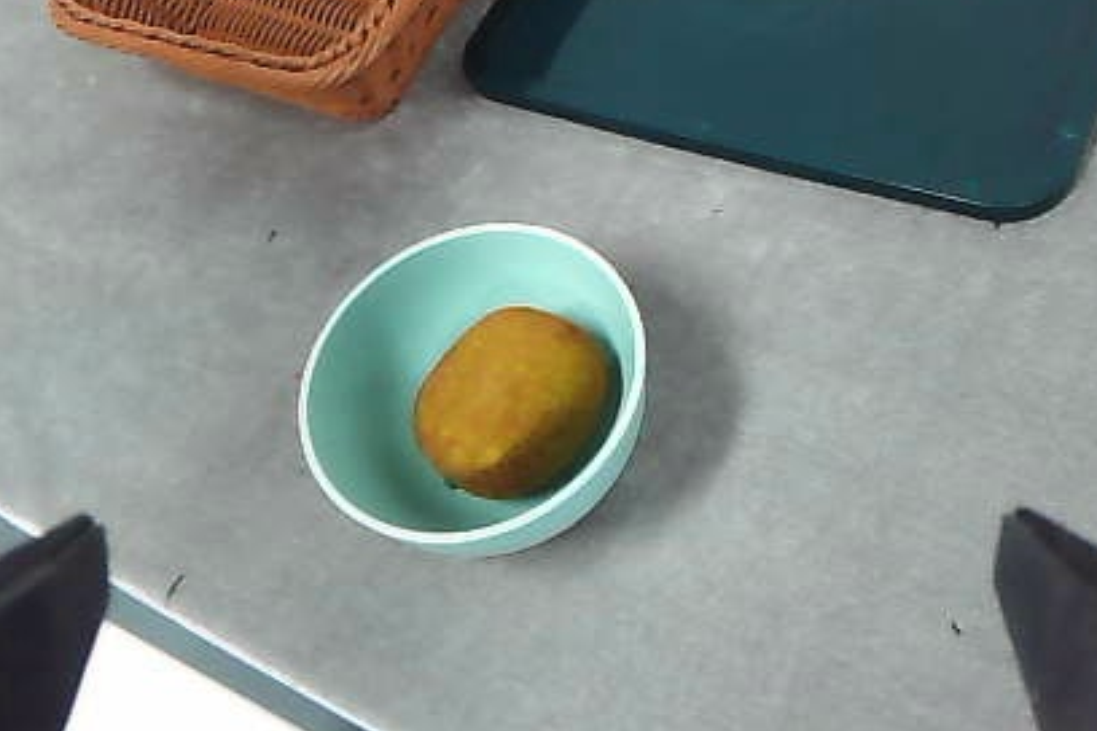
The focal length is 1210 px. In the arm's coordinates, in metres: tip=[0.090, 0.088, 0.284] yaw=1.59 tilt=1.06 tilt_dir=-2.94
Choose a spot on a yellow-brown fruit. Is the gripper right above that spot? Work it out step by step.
Yellow-brown fruit: at (512, 399)
Spot straight below the gripper: below the image
Gap right in the image ≈ -0.085 m
Gap up in the image ≈ 0.159 m
Image right, in the arm's axes = (cos(yaw), sin(yaw)) = (cos(1.59), sin(1.59)) = (-0.019, 1.000)
Image up, in the arm's axes = (-sin(yaw), cos(yaw)) = (-1.000, -0.019)
Move = gap right × image right + gap up × image up = -0.085 × (-0.019, 1.000) + 0.159 × (-1.000, -0.019) = (-0.157, -0.088) m
Target = tip + move = (0.090, 0.088) + (-0.157, -0.088) = (-0.067, 0.000) m
Distance to move = √((-0.157)² + (-0.088)²) = 0.180 m
Lined up (within 0.02 m)? 0.180 ≥ 0.02, so no
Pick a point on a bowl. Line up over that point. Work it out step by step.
Bowl: at (358, 455)
Spot straight below the gripper: below the image
Gap right in the image ≈ -0.143 m
Gap up in the image ≈ 0.151 m
Image right, in the arm's axes = (cos(yaw), sin(yaw)) = (cos(1.59), sin(1.59)) = (-0.019, 1.000)
Image up, in the arm's axes = (-sin(yaw), cos(yaw)) = (-1.000, -0.019)
Move = gap right × image right + gap up × image up = -0.143 × (-0.019, 1.000) + 0.151 × (-1.000, -0.019) = (-0.148, -0.146) m
Target = tip + move = (0.090, 0.088) + (-0.148, -0.146) = (-0.058, -0.058) m
Distance to move = √((-0.148)² + (-0.146)²) = 0.208 m
Already lined up (within 0.02 m)? 0.208 ≥ 0.02, so no
